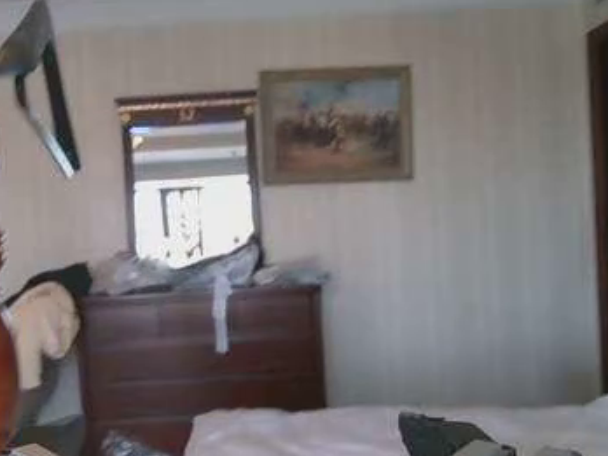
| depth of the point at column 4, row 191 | 3569 millimeters |
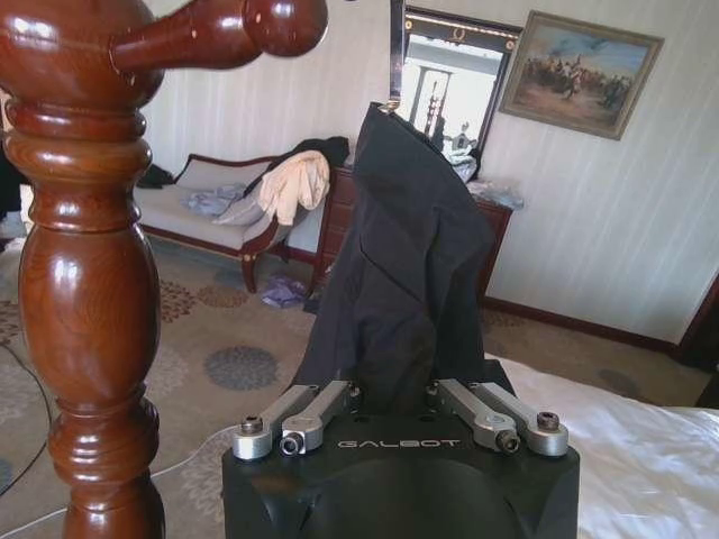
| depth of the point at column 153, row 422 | 354 millimeters |
